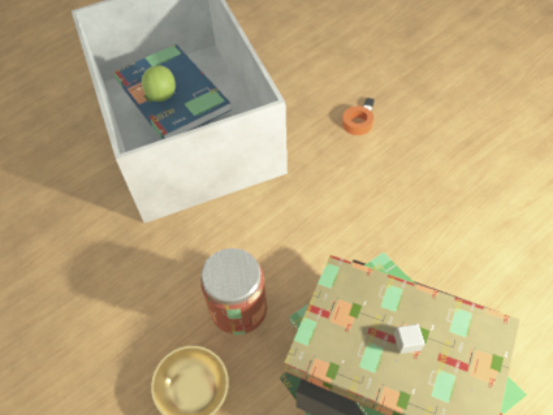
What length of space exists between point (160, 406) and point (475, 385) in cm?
38.5

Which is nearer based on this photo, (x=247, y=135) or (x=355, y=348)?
(x=355, y=348)

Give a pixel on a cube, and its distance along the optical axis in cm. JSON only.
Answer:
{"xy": [409, 338], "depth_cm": 61.3}

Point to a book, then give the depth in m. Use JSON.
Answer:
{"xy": [185, 99], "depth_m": 0.952}

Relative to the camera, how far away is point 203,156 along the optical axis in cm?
82.3

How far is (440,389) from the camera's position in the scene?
0.60 metres

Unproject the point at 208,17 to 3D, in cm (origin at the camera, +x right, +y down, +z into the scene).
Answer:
(-13.5, -37.9, 107.8)

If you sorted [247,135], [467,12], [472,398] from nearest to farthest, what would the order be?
[472,398], [247,135], [467,12]

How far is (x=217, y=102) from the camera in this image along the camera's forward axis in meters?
0.95

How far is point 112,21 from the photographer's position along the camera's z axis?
1.00 meters

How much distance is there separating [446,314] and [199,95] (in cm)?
55.8

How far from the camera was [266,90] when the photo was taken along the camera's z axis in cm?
85.8

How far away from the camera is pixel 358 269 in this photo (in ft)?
2.26

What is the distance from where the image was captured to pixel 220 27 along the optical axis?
102.8 cm

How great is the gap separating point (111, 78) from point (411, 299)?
761 millimetres

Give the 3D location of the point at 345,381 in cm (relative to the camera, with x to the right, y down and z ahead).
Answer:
(7.7, 19.6, 61.1)

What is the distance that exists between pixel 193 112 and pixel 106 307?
0.36m

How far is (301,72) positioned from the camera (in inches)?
42.61

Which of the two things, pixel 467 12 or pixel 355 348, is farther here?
pixel 467 12
